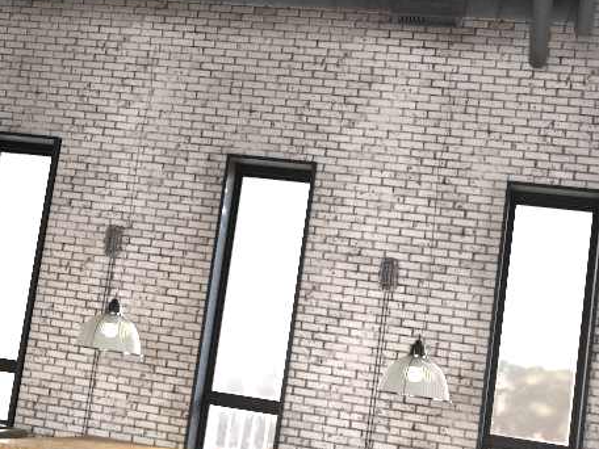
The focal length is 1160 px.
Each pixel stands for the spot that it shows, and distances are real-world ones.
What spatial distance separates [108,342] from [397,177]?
2982mm

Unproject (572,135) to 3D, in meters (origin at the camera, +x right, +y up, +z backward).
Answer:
(2.23, 0.73, -9.82)

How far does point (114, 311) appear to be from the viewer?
28.5 feet

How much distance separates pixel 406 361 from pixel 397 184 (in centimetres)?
224

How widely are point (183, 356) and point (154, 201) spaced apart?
1411mm

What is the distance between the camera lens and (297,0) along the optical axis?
8869 millimetres

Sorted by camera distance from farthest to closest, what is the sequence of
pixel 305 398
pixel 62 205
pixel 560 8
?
pixel 62 205 > pixel 305 398 > pixel 560 8

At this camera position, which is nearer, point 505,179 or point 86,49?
point 505,179

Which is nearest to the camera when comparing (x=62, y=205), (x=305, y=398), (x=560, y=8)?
(x=560, y=8)

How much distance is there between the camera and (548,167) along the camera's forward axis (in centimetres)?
982

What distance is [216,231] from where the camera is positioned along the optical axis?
10.1 metres

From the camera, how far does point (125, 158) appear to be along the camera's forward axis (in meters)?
10.5

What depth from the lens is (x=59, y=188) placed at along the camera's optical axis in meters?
10.5

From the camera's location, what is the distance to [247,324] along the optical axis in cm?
1034

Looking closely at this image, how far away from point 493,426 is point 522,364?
566mm

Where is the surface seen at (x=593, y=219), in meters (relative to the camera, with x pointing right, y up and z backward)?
(2.43, 0.04, -9.94)

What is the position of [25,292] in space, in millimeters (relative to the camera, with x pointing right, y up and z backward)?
(-2567, -635, -10758)

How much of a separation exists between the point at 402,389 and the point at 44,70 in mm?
4838

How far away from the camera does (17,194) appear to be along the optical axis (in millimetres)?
10929

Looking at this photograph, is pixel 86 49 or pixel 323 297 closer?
pixel 323 297

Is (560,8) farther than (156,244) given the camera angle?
No

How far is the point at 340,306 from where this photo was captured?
32.6 ft

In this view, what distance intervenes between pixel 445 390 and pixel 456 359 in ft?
5.01
